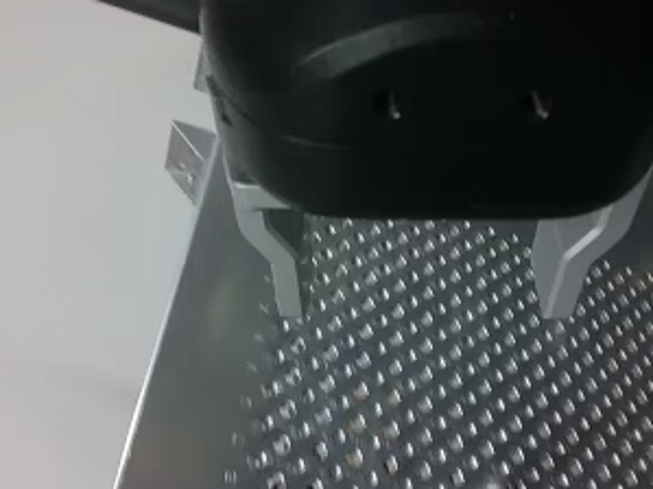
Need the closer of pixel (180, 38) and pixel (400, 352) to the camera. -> pixel (400, 352)
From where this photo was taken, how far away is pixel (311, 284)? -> about 406 millimetres
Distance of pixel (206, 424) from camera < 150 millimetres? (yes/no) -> no
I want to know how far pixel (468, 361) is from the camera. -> about 409 millimetres
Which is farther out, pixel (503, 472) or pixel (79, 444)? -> pixel (503, 472)
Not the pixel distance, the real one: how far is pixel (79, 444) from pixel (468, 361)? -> about 224 millimetres
